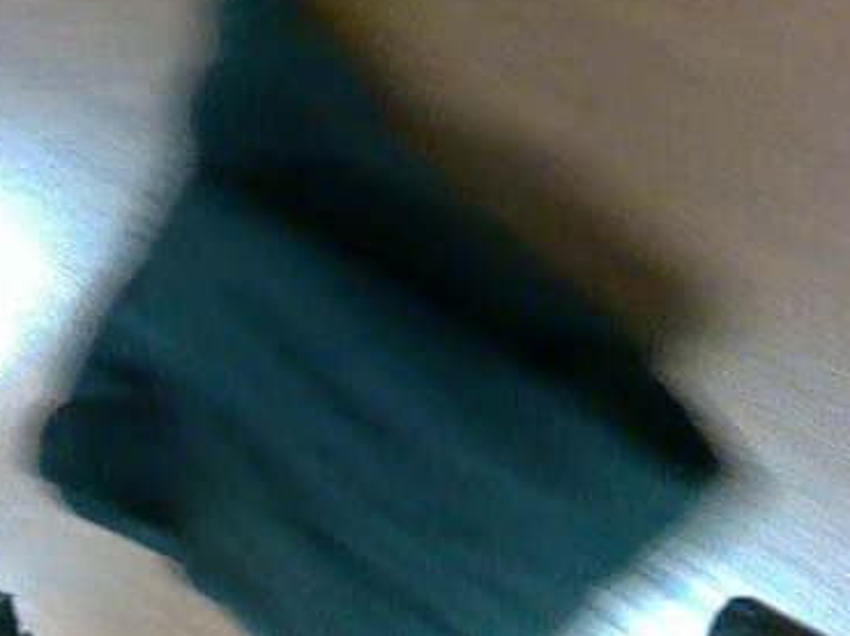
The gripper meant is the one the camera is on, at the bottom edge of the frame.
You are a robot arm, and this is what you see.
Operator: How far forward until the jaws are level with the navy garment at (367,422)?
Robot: approximately 91 mm
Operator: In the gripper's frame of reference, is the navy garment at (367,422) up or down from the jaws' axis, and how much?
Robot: down 21 mm
